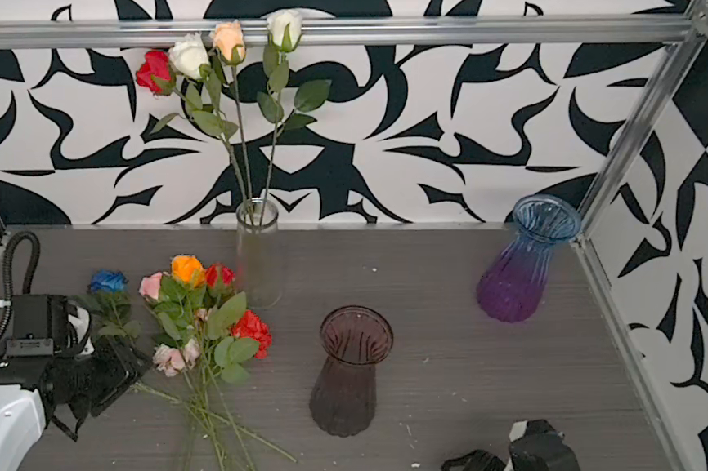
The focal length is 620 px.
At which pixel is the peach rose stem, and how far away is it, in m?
(229, 39), 0.888 m
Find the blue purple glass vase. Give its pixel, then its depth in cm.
(541, 222), 101.1 cm
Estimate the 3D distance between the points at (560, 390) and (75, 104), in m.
0.949
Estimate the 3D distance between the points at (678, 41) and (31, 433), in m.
1.081
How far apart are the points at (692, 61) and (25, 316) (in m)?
1.061
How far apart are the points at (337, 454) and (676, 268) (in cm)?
63.1
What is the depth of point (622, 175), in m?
1.159
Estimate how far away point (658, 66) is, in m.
1.017
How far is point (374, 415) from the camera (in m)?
0.963
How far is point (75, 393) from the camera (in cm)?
72.7
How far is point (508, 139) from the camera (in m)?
1.143
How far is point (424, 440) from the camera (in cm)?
95.3
